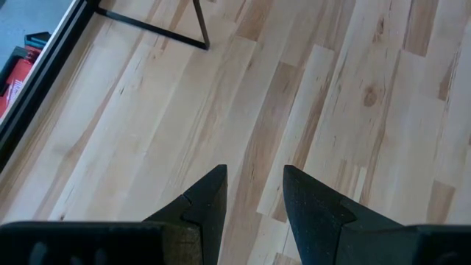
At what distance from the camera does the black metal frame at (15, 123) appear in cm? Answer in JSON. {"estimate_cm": 34.6}
